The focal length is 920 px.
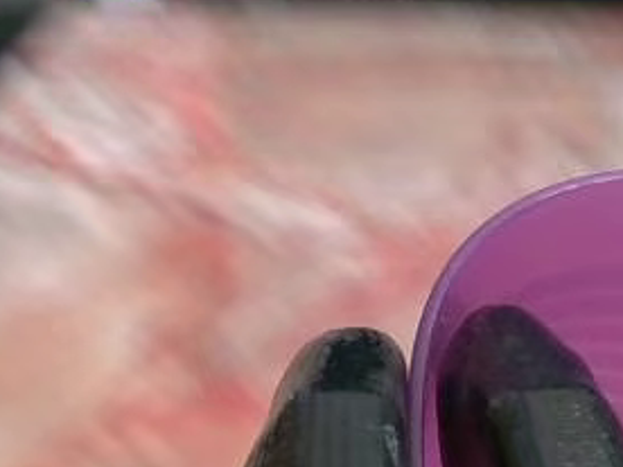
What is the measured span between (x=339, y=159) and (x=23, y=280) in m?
0.195

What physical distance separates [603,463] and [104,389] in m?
0.317

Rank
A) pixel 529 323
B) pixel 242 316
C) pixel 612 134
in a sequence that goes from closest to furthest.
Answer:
1. pixel 529 323
2. pixel 242 316
3. pixel 612 134

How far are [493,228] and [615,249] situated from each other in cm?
2.4

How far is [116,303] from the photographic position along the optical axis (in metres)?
0.411

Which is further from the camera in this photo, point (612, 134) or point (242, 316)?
point (612, 134)

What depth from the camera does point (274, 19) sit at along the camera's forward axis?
823mm

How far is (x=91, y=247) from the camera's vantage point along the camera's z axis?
0.453 metres

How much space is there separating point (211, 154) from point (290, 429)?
474 millimetres

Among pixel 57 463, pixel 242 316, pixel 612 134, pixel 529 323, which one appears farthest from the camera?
pixel 612 134

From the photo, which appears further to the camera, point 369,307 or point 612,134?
point 612,134

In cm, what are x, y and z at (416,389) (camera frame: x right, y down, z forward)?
(1.0, 1.5, 8.9)

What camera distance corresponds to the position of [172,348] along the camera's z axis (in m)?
0.382

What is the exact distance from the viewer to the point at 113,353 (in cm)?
38.0

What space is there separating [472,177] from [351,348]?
0.438 m

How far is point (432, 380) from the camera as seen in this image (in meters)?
0.093

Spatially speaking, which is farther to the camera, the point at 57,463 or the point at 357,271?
the point at 357,271

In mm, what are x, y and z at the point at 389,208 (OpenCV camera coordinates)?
(41, -12, 485)

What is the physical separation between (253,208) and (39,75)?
0.829 ft

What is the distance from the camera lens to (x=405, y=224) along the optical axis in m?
0.470

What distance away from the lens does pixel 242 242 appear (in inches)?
17.96

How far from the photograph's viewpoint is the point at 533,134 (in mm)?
563

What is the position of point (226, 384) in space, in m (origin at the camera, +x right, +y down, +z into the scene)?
(-0.033, 0.060, 0.362)
